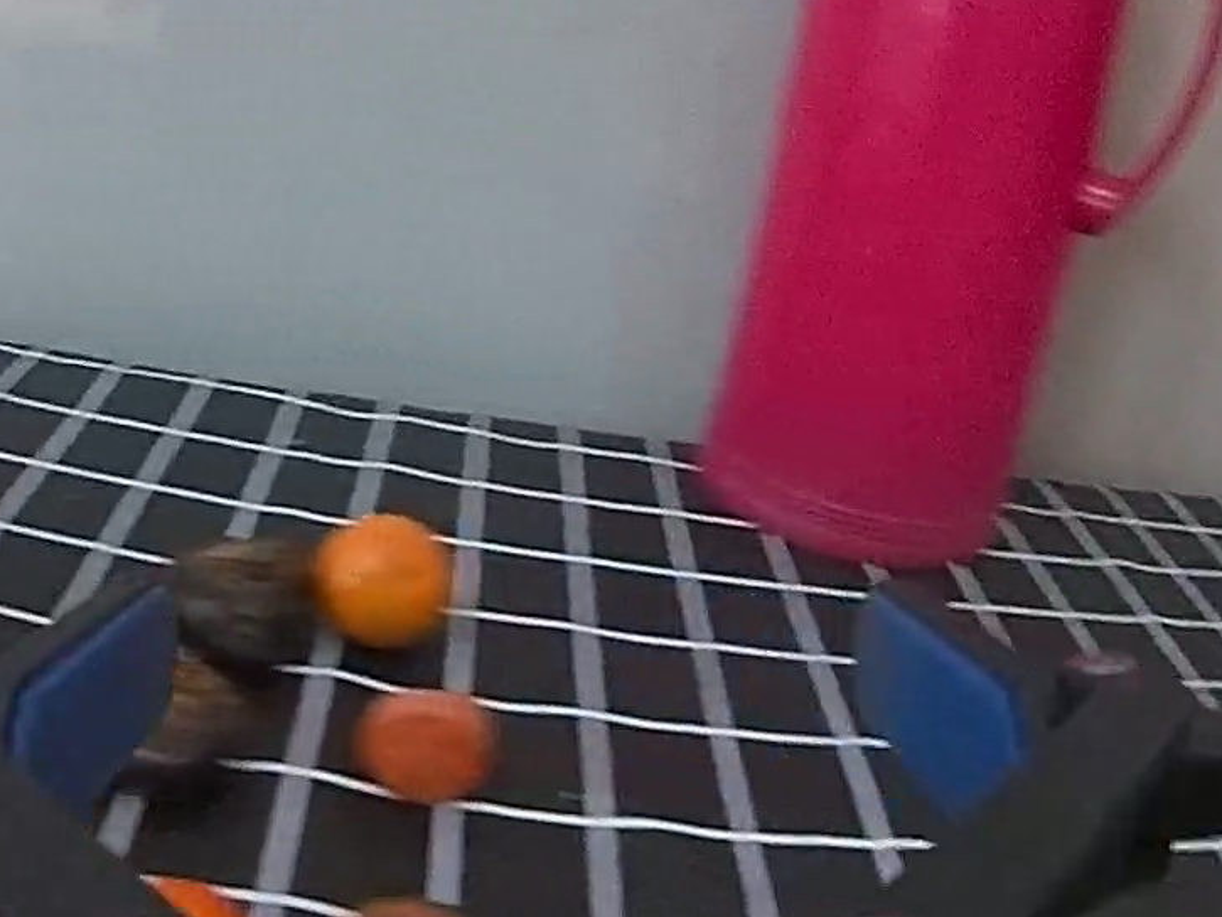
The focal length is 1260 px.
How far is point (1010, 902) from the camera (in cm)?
5.9
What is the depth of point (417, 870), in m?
0.272
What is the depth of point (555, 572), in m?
0.420
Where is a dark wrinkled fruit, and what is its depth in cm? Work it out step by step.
Pixel: (246, 611)
Opposite edges: (236, 540), (252, 679)
Apparent span = √((252 − 236)² + (679 − 540)²) = 140 px
Real span ≈ 3.9 cm
Distance from the camera = focal length × real span ÷ apparent span = 1260 × 3.9 ÷ 140 = 35.1 cm
